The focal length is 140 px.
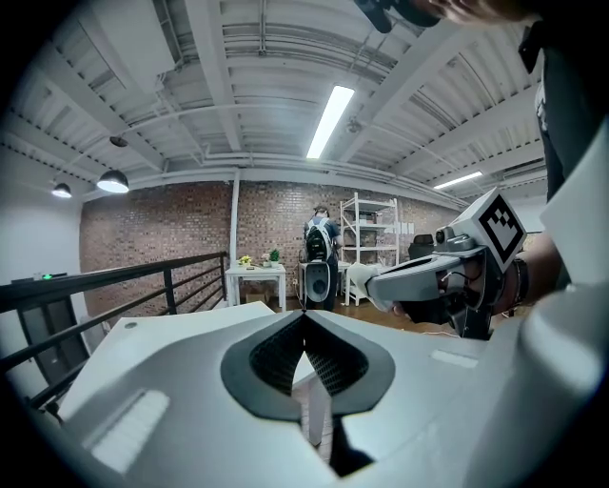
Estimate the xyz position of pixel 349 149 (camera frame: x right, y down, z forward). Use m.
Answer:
(0.737, -1.519, 2.071)

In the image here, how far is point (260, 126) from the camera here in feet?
6.095

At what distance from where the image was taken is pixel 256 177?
2.578 metres

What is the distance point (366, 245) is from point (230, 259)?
2.475 metres

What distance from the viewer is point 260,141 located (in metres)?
2.233

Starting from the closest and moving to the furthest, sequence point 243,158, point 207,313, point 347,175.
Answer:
point 207,313 → point 243,158 → point 347,175

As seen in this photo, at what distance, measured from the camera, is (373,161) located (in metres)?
2.886

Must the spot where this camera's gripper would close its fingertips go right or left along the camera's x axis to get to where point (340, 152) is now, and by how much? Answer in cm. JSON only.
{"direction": "right", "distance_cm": 64.0}

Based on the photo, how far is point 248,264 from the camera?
80.57 inches

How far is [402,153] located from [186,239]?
474.3 cm

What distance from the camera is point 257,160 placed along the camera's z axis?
2.241m

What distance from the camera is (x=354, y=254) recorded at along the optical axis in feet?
9.887

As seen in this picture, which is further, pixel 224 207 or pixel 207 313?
pixel 224 207

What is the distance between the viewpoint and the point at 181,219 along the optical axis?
2.275m

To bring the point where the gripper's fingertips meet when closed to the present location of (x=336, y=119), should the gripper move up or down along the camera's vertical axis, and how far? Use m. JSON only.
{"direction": "up", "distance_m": 1.324}

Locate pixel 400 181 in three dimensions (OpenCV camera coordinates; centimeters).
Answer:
(230.0, -144.8, 295.4)

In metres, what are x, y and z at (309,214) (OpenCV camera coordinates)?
(0.098, -0.532, 2.840)

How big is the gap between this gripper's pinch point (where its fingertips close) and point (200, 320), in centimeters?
73.4

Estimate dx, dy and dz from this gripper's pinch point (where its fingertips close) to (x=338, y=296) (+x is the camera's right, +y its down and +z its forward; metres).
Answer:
(0.672, 1.075, 2.664)

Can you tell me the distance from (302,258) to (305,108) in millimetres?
2439

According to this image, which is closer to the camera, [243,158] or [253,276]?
[253,276]

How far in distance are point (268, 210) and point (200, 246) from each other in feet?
4.907

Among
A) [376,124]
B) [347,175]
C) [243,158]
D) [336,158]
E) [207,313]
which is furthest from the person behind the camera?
[347,175]

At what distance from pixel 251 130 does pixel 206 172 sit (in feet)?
3.838

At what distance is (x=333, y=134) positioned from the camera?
2102mm

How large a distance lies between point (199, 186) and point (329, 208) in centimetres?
269.9

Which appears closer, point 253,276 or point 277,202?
point 253,276
